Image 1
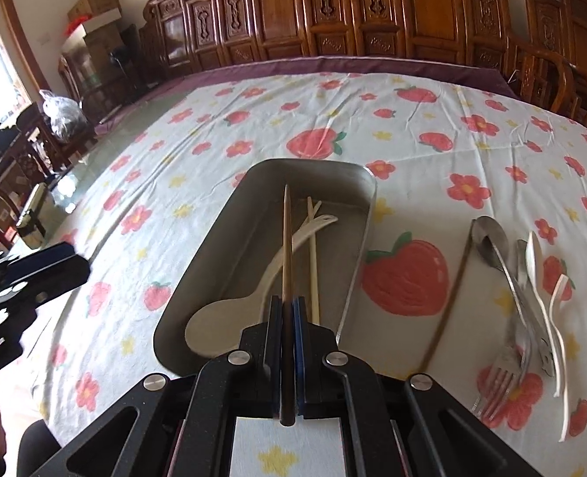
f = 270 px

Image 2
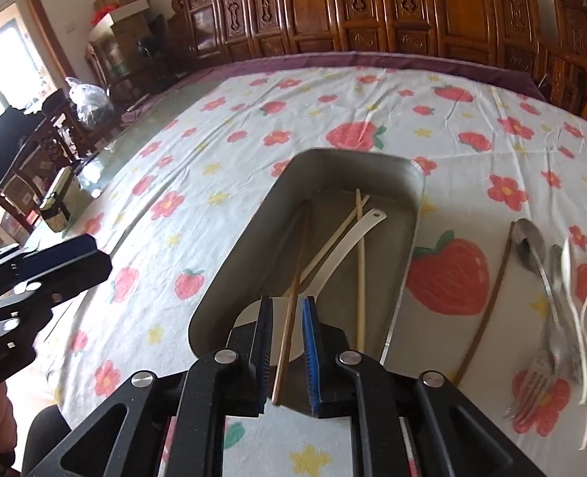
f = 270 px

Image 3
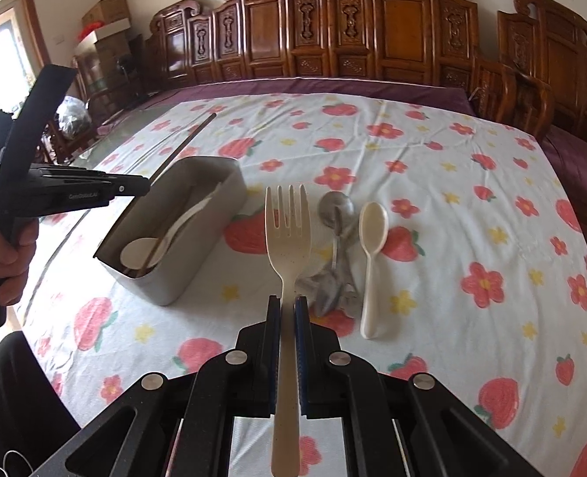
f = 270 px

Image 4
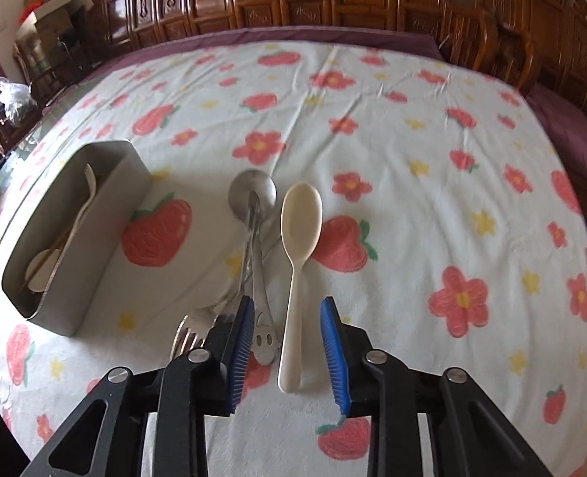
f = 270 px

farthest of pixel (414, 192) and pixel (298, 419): pixel (414, 192)
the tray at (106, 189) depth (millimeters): 200
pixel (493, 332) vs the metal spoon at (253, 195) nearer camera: pixel (493, 332)
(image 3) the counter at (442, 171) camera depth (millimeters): 359
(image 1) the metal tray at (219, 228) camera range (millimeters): 220
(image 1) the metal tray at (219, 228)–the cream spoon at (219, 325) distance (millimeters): 80
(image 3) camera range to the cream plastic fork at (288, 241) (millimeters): 147
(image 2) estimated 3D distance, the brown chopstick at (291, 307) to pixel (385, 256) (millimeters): 93
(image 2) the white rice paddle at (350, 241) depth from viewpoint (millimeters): 209
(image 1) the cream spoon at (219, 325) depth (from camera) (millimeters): 188
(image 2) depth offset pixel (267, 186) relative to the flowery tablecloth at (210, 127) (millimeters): -153
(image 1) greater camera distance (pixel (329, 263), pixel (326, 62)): pixel (326, 62)
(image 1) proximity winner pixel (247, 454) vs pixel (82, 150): pixel (247, 454)
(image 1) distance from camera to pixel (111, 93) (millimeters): 1232
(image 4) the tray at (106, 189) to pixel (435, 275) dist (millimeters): 288
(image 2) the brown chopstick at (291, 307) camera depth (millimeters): 188
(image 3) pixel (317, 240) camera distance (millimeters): 301
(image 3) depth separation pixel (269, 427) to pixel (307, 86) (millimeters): 842
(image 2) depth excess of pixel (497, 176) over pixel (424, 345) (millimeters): 74
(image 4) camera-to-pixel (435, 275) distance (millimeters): 186
